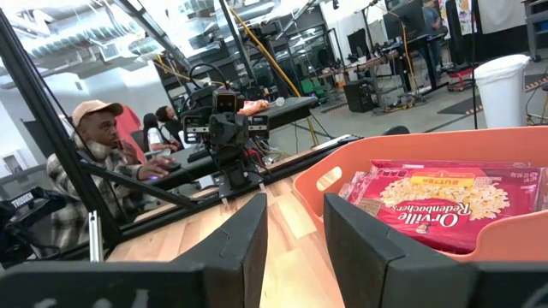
Along the camera's viewing axis, point column 541, row 169 is twenty-five centimetres out.
Along the camera's viewing axis, point column 27, row 153 is three hundred forty-three centimetres out.
Along the camera's viewing axis, point column 236, row 233 is seven centimetres out.
Along the camera's viewing axis, point column 356, row 87 is four hundred sixty-nine centimetres out.
